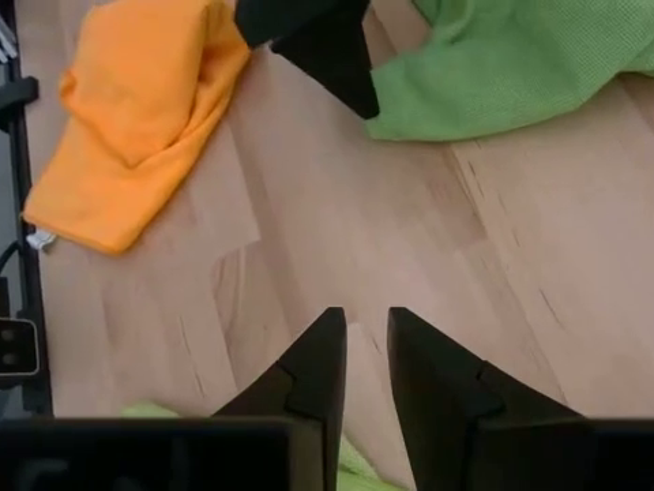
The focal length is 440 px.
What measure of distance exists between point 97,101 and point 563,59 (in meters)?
0.352

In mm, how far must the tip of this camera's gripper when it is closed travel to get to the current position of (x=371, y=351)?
171

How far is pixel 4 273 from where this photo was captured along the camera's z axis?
372mm

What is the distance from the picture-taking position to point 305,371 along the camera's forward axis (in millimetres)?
71

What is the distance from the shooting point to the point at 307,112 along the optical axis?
0.337m

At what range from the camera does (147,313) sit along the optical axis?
0.328 m

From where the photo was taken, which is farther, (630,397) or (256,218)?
(256,218)

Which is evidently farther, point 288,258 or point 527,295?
point 288,258

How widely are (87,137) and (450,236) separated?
31.4 centimetres

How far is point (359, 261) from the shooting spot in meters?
0.292

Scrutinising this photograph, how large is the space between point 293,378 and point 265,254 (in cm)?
24.8

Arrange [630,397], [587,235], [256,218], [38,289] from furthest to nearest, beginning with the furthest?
[38,289], [256,218], [587,235], [630,397]

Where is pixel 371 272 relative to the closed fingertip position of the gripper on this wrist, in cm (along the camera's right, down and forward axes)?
(1.8, -0.2, 17.9)

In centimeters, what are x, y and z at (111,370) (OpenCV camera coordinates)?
(-16.0, 9.2, 32.3)

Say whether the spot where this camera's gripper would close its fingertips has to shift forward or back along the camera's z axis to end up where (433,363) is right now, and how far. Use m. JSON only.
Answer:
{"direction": "back", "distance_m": 0.035}

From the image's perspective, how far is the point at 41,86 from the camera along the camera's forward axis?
438 millimetres

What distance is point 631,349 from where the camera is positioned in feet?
0.768

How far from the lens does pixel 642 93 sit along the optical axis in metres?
0.271

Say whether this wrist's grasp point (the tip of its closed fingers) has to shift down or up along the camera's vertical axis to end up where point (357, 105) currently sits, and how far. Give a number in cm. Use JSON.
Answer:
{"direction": "up", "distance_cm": 10.5}

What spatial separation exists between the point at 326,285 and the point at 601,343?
16.3 cm

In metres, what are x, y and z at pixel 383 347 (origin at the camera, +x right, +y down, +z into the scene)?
(0.035, 0.063, 0.272)

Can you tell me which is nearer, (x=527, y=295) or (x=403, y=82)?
(x=527, y=295)

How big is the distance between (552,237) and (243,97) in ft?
0.830

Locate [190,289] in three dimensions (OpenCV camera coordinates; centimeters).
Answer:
(-10.0, 3.3, 32.3)

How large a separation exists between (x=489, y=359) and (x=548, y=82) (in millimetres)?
166

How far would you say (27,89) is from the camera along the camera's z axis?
433 mm

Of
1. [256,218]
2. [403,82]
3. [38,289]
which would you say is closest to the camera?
[403,82]
